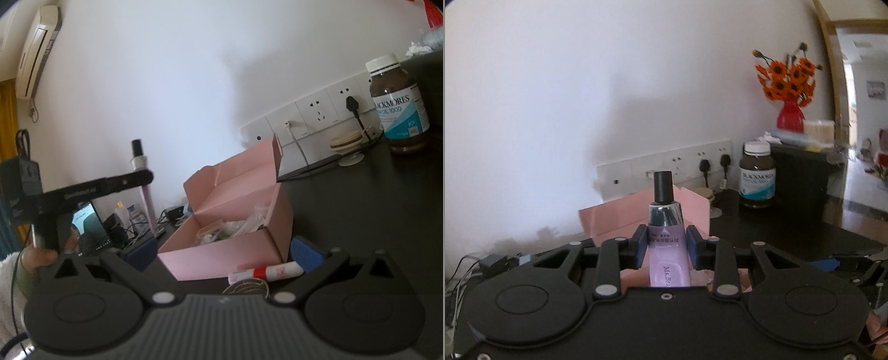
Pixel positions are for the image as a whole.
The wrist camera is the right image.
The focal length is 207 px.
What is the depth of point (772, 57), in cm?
68.5
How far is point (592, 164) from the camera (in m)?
0.450
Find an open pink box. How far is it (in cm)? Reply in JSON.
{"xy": [617, 219], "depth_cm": 36.4}
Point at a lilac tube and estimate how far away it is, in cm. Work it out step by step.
Location: (670, 266)
Endpoints: (648, 230), (684, 228)
Apparent span = √((684 - 648)² + (230 - 228)²) = 36 px
Actual span ≈ 2.4 cm
Distance from the camera = focal length × actual span / apparent span = 207 × 2.4 / 36 = 13.8 cm
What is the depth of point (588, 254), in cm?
9.0
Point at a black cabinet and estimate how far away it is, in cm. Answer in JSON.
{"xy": [802, 180], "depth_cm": 45.1}
